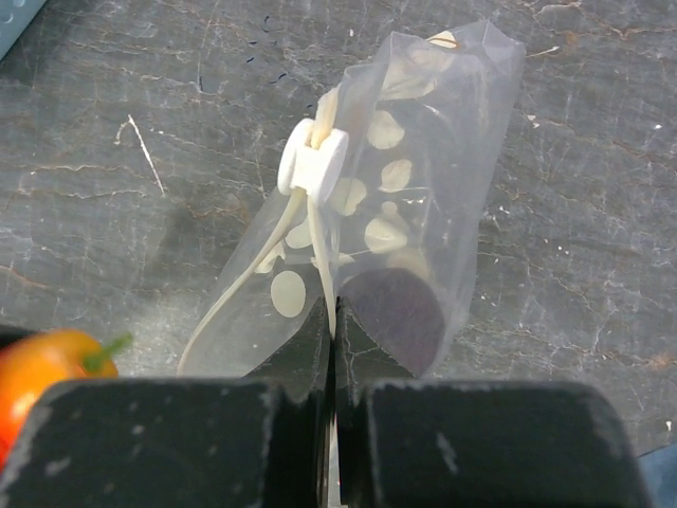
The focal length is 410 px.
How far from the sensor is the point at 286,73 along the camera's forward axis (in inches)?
12.83

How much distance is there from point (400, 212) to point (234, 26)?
196 mm

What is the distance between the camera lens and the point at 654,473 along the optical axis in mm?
348

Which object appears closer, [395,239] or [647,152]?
[395,239]

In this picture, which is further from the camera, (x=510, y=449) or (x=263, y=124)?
(x=263, y=124)

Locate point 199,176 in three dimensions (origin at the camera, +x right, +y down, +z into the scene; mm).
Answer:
(-109, -62, 325)

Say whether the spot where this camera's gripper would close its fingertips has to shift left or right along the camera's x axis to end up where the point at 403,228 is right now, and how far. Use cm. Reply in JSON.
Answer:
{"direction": "right", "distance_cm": 5.2}

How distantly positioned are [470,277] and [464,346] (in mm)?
58

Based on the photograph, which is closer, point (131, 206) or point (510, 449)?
point (510, 449)

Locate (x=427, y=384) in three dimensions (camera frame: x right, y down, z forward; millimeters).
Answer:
(7, 11, 34)

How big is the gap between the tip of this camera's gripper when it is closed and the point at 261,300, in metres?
0.192

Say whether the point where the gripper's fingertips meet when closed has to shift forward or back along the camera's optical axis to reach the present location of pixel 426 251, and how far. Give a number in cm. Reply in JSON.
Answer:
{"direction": "forward", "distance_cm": 17.4}

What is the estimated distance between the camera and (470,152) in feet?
1.071

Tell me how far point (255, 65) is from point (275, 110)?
3.9 cm

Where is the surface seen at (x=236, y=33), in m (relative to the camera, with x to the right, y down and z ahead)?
(-0.080, -0.175, 0.322)

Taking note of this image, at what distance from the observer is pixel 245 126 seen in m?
0.326

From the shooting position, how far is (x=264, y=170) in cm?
32.8

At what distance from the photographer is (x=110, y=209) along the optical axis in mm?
322

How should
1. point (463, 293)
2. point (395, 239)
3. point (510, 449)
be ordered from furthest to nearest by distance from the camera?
point (463, 293), point (395, 239), point (510, 449)

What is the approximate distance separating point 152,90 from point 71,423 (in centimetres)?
34.4

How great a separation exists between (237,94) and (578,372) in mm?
365

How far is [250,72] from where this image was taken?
32.4cm

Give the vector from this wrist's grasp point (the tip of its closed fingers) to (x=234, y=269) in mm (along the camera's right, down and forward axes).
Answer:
(-81, -6, 180)

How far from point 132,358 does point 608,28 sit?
474 mm

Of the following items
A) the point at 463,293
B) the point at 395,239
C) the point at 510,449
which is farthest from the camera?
the point at 463,293

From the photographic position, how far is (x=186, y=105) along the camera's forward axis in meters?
0.322

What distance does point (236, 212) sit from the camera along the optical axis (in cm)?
32.8
